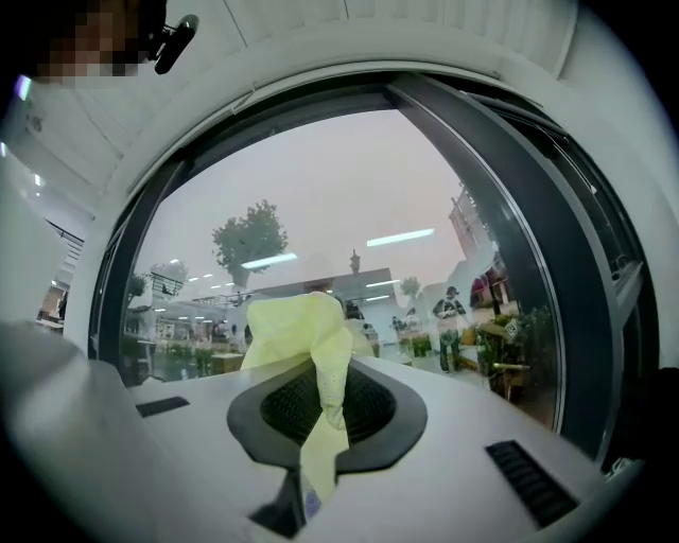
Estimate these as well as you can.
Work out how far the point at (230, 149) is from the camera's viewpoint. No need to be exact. 90 cm
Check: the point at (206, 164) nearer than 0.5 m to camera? No
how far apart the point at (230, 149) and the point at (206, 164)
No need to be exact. 26 cm
